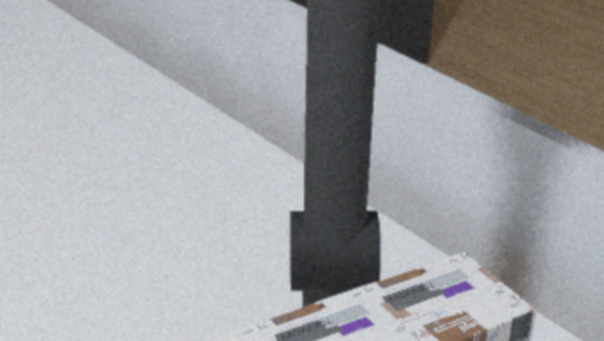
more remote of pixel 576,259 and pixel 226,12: Pixel 226,12.
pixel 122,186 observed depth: 1052 millimetres.
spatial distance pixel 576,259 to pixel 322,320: 450 millimetres.
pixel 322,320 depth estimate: 497 millimetres.
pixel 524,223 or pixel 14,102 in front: Pixel 524,223.
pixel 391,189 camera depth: 1066 millimetres.
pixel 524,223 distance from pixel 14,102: 638 millimetres.
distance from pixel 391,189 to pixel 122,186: 282 millimetres.
